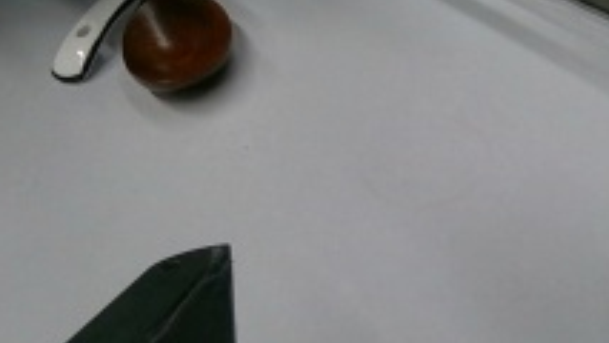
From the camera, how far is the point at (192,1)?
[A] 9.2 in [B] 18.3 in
A
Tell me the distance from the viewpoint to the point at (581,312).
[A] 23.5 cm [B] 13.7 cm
B
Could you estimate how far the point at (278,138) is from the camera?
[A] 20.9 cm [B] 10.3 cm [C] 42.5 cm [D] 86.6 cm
A
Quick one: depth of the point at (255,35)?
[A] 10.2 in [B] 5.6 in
A
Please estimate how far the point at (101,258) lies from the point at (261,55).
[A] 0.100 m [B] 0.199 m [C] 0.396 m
A
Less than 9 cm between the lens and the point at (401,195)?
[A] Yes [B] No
B
